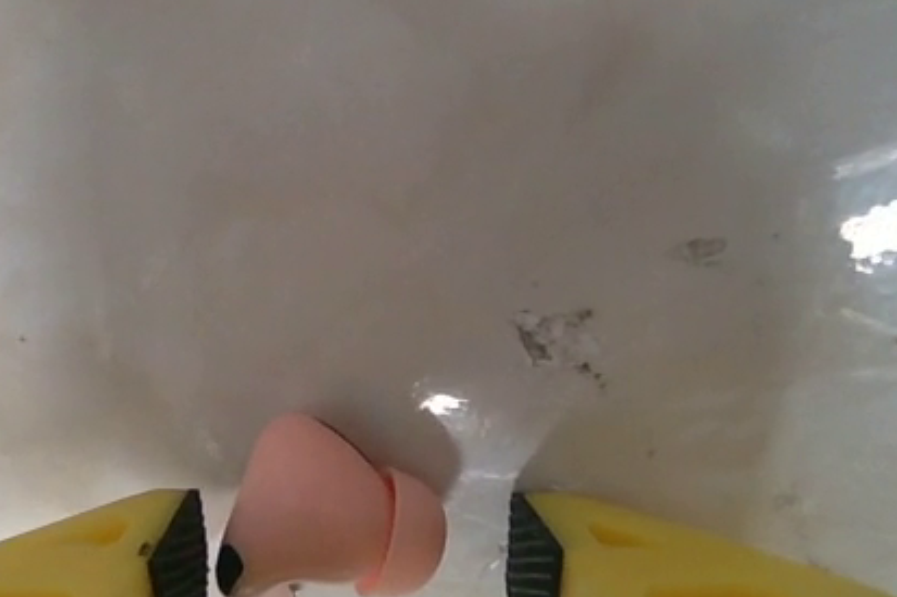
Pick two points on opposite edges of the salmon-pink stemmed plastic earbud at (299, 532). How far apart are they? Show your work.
Real size ~ 2.0 cm
Edge pixels: (237, 495), (403, 594)
Size in the image = sqrt((403 - 237)**2 + (594 - 495)**2) = 193 px
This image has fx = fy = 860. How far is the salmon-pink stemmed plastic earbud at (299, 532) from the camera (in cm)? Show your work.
Depth = focal length * real size / size in the image = 860 * 2.0 / 193 = 8.9 cm
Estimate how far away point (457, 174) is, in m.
0.078
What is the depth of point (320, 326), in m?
0.088
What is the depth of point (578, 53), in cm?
7.1
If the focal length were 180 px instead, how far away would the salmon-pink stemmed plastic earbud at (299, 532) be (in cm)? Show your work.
Depth = focal length * real size / size in the image = 180 * 2.0 / 193 = 1.9 cm
